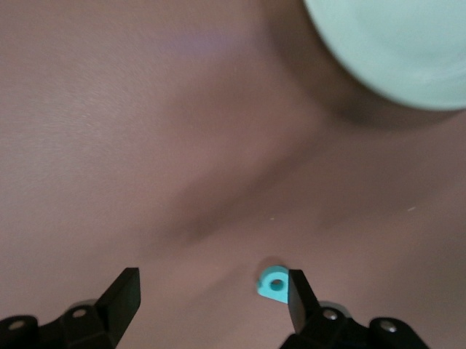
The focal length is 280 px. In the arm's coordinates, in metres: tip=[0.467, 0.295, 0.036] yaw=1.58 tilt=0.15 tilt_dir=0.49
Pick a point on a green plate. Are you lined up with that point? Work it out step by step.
Green plate: at (393, 51)
Where the gripper would land: (215, 243)
Offset right in the picture ≈ 0.113 m
Offset up in the picture ≈ 0.128 m
Picture right, in the arm's axes = (cos(yaw), sin(yaw)) = (cos(1.58), sin(1.58)) = (-0.009, 1.000)
Picture up, in the arm's axes = (-sin(yaw), cos(yaw)) = (-1.000, -0.009)
Move = offset right × picture right + offset up × picture up = 0.113 × (-0.009, 1.000) + 0.128 × (-1.000, -0.009) = (-0.129, 0.112) m
Goal = tip + move = (0.467, 0.295) + (-0.129, 0.112) = (0.338, 0.407) m
Distance to move = √((-0.129)² + 0.112²) = 0.171 m
Lined up (within 0.02 m)? 0.171 ≥ 0.02, so no
